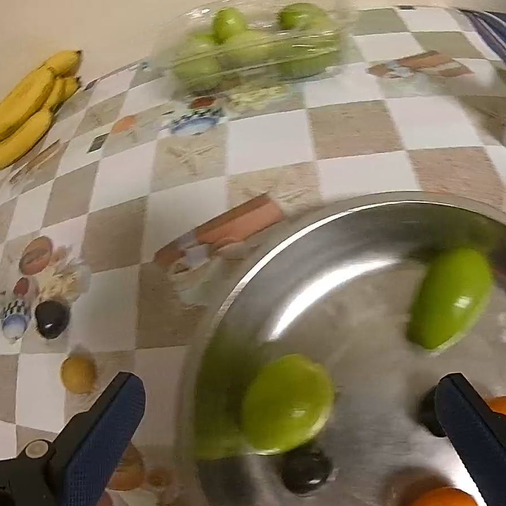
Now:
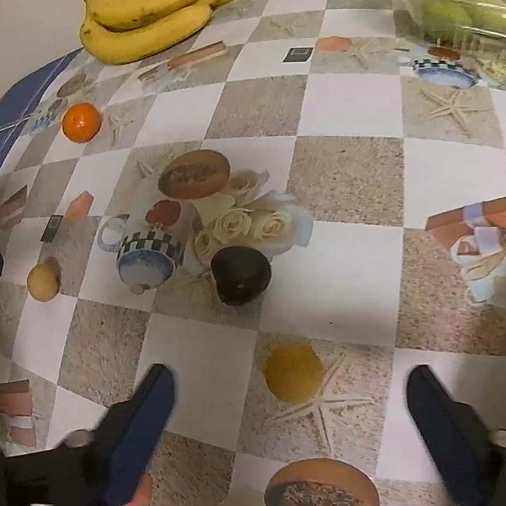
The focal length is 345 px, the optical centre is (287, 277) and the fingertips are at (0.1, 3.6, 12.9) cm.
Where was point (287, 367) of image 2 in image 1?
[71, 375]
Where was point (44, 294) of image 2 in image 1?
out of view
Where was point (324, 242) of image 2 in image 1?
[97, 287]
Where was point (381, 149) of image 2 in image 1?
[134, 208]
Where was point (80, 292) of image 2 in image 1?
out of view
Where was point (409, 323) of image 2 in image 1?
[143, 331]
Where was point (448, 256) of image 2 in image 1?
[166, 277]
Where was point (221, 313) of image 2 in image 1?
[50, 346]
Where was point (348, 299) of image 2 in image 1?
[109, 322]
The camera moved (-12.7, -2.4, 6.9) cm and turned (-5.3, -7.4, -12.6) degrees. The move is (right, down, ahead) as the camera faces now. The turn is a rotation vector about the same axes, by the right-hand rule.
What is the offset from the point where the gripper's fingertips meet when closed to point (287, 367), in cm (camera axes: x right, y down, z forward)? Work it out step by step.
Match in image 1: (71, 375)
Lens distortion: too large to triangulate
Depth by eye ≈ 13.9 cm
Right of the camera = (x - centre x) × depth / focal length = (287 - 287) × 13.9 / 345 = 0.0 cm
Down from the camera = (y - centre y) × depth / focal length = (367 - 277) × 13.9 / 345 = 3.6 cm
From the fingertips = (right, down, depth) - fingertips = (0.0, 3.6, 13.9) - (0.1, 3.6, 12.9) = (-0.1, 0.0, 1.0) cm
Would closing now pinch that exact spot? maybe
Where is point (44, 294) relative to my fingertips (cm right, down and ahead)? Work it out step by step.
Match in image 1: out of view, so can't triangulate
Depth by eye ≈ 19.4 cm
Right of the camera ≈ -16.8 cm
Down from the camera ≈ 1.2 cm
From the fingertips = (right, down, depth) - fingertips = (-16.8, 1.2, 19.4) - (0.1, 3.6, 12.9) = (-16.9, -2.4, 6.5) cm
Would closing now pinch that exact spot? no
